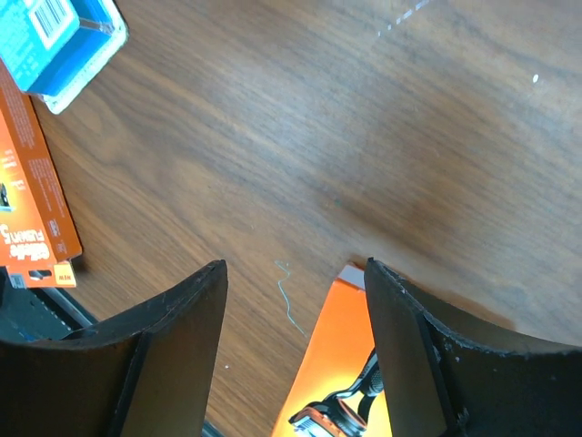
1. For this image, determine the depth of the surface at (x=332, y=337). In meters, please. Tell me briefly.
About 0.203 m.
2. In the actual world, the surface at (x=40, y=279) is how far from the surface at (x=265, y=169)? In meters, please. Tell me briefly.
About 0.254 m, straight-line.
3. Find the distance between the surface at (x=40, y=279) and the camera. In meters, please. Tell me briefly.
Close to 0.322 m.
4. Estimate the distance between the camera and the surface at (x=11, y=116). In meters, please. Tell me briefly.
0.266 m, roughly.
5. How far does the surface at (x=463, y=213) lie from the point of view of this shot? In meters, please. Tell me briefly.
Maybe 0.179 m.
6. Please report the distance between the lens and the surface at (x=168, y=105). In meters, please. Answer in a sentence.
Its depth is about 0.230 m.
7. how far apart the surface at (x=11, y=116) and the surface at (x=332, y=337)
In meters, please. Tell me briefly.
Approximately 0.284 m.
